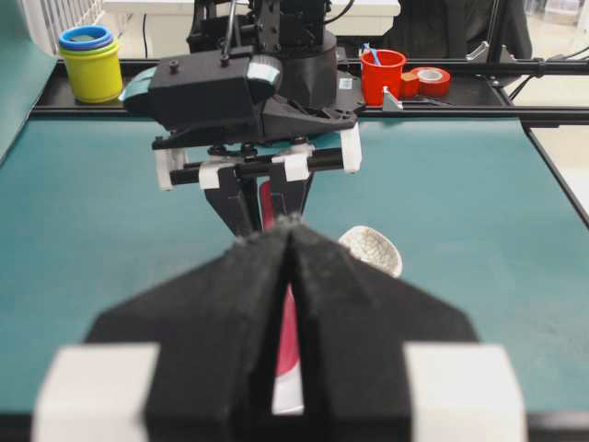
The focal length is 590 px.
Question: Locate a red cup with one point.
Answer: [384, 75]

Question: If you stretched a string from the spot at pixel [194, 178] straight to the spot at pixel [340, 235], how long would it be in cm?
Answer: approximately 23.2 cm

